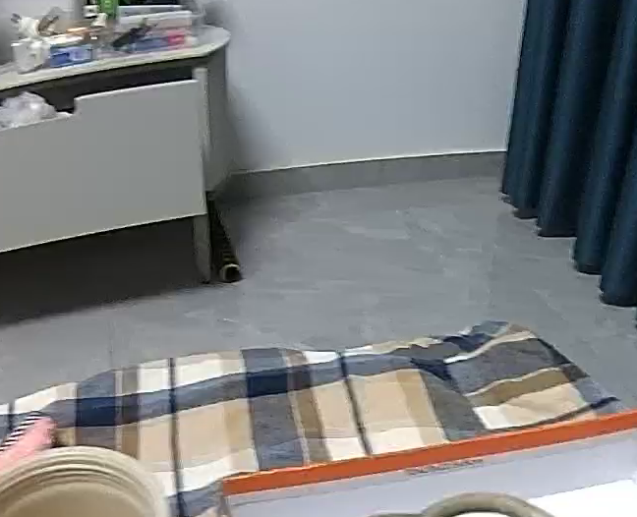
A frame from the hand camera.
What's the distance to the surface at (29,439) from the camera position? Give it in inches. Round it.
13 in
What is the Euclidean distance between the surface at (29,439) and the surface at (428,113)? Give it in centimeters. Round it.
125 cm
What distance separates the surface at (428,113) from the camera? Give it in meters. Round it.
1.47 m
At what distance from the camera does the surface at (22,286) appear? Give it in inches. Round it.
48 in
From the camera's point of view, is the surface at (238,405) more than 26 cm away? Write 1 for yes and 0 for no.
1
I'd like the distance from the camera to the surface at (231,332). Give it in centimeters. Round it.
108 cm
